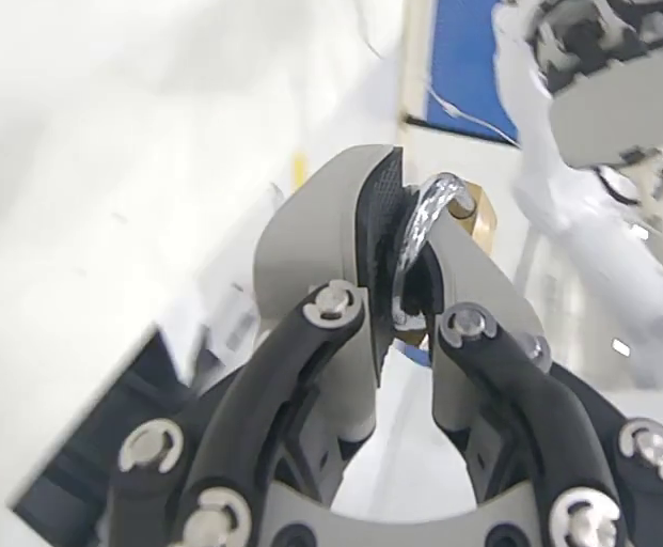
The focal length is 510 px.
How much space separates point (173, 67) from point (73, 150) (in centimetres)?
7.5

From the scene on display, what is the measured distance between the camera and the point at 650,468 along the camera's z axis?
0.239 feet

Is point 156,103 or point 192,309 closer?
point 156,103

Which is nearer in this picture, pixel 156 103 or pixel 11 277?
pixel 11 277

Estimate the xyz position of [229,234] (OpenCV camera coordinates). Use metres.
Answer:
(-0.082, -0.032, 0.426)

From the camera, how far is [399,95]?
3.494 meters

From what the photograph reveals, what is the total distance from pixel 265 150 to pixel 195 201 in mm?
100

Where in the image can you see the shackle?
(433, 209)

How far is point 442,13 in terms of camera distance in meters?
3.066

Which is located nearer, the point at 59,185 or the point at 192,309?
the point at 59,185

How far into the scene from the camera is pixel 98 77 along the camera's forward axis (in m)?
0.236

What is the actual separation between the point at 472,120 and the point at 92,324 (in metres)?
3.566

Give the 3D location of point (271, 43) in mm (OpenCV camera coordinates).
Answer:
(-46, -172, 373)

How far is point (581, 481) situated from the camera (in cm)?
7.0

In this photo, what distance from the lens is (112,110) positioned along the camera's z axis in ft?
0.829

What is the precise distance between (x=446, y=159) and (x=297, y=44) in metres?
3.642

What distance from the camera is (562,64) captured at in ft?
0.788

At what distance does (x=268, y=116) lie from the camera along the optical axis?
0.413m
